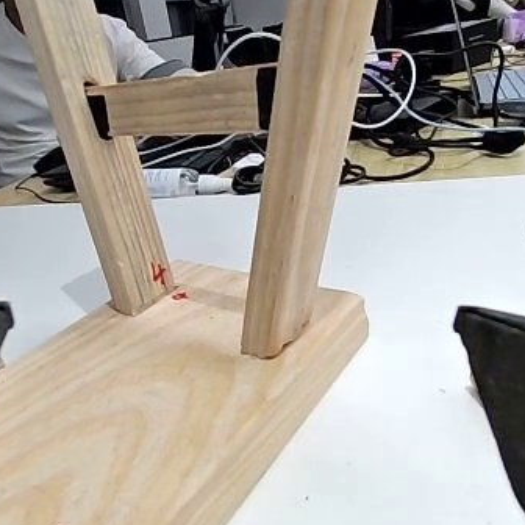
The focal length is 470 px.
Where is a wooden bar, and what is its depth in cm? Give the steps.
Position in the image: (224, 102)
Edges: (181, 77), (188, 135)
Apparent span = √((188 − 181)² + (135 − 77)²) = 58 px
Real span ≈ 2.5 cm
Depth = focal length × real span ÷ apparent span = 470 × 2.5 ÷ 58 = 20.3 cm
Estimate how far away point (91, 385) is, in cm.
21.8
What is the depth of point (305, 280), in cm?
20.6
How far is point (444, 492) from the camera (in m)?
0.17
